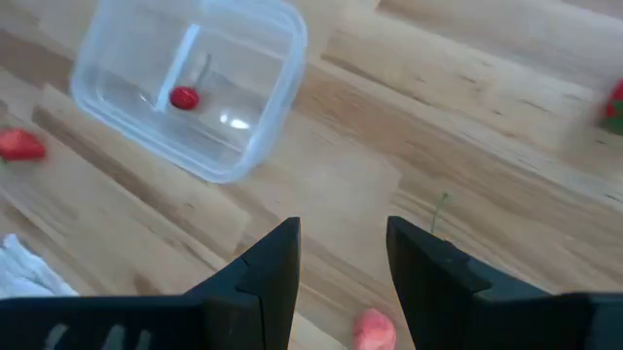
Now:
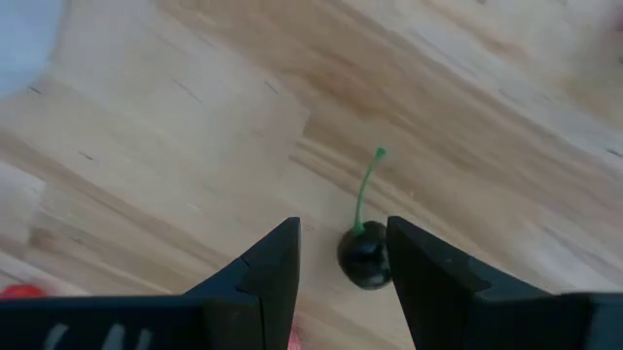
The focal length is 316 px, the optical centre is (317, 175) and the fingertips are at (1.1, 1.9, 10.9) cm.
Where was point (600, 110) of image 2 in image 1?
[593, 170]
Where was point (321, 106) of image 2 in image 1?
[409, 172]
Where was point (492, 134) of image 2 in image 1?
[519, 186]
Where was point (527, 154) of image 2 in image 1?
[547, 198]
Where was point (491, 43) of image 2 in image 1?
[507, 134]
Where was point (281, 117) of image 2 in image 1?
[386, 178]
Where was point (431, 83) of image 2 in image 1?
[475, 158]
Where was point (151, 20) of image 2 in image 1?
[322, 132]
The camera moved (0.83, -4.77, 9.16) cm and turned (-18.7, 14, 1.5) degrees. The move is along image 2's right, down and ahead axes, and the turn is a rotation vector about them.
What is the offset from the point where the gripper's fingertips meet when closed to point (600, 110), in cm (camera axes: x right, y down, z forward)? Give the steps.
Match in image 1: (593, 170)
Lens distortion: small
With the camera's turn undone = (593, 170) rotated by (18.7, -14, -1.5) degrees = (488, 66)
Disparity in x = 488 - 600 = -112 px
Pixels from centre = 488 - 317 = 171 px
Depth = (focal length * move right - pixels from centre * move ahead) / disparity = (316 * 0.83 - 171 * 9.16) / (-112) = (262.28 - 1566.36) / (-112) = -1304.08 / (-112) = 11.6 cm
Right of the camera ~ 10.5 cm
Down from the camera ~ -2.5 cm
Offset = (right, down, depth) - fingertips = (10.5, -2.5, 11.6) - (1.1, 1.9, 10.9) = (9.4, -4.4, 0.7) cm
Is that point where the fingertips would close? no
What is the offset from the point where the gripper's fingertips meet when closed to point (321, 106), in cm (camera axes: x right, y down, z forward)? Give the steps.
Match in image 1: (409, 172)
Lens distortion: small
With the camera's turn undone = (409, 172) rotated by (18.7, -14, -1.5) degrees = (330, 65)
Disparity in y = 65 - 106 = -41 px
Pixels from centre = 65 - 175 = -110 px
Depth = (focal length * move down - pixels from centre * move ahead) / disparity = (316 * (-4.77) - (-110) * 9.16) / (-41) = (-1507.32 - (-1007.6)) / (-41) = -499.72 / (-41) = 12.2 cm
Right of the camera = (x - centre x) * depth / focal length = (321 - 317) * 12.2 / 316 = 0.2 cm
Down from the camera = (y - centre y) * depth / focal length = (106 - 175) * 12.2 / 316 = -2.7 cm
Offset = (right, down, depth) - fingertips = (0.2, -2.7, 12.2) - (1.1, 1.9, 10.9) = (-0.9, -4.6, 1.3) cm
Is that point where the fingertips would close? no
